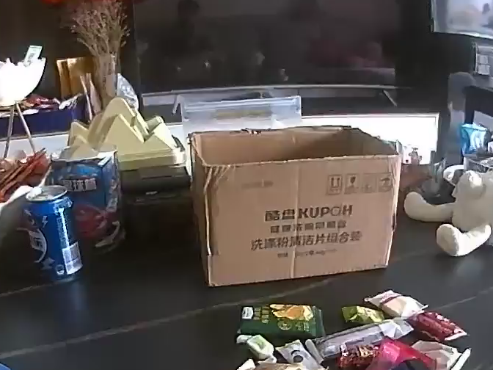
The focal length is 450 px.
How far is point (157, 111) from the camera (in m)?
1.76
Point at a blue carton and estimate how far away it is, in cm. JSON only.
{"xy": [90, 194], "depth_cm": 59.0}
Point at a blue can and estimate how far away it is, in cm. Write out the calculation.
Pixel: (53, 232)
Edges: (29, 237), (74, 230)
Span in the image = sqrt((74 - 29)^2 + (237 - 230)^2) = 46 px
Actual span: about 5.7 cm
Depth = focal length * actual span / span in the image = 450 * 5.7 / 46 = 55.8 cm
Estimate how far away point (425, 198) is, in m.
0.71
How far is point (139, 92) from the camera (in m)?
1.83
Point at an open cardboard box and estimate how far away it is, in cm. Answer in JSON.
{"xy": [293, 204], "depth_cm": 48.8}
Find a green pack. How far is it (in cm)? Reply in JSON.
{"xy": [278, 320], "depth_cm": 44.8}
